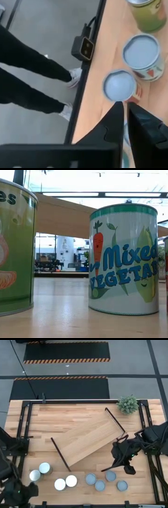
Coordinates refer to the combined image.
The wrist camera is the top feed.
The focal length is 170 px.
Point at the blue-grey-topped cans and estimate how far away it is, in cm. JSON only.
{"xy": [119, 85], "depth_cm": 30.9}
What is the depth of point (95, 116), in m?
0.365
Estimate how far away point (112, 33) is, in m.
0.416
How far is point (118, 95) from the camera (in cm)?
30.3
